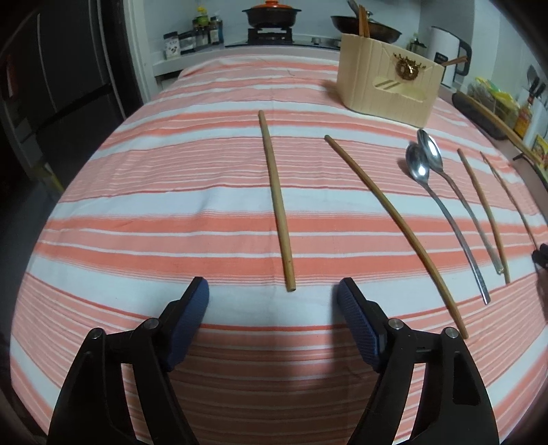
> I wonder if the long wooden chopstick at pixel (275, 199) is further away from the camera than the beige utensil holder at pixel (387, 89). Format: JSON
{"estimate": false}
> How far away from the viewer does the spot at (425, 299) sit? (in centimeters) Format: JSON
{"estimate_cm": 10.9}
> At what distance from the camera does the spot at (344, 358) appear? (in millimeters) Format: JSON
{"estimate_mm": 93}
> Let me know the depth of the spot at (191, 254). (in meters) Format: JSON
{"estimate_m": 0.133}
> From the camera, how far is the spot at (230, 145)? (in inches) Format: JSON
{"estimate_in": 8.2}
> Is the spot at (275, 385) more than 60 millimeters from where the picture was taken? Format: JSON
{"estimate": true}
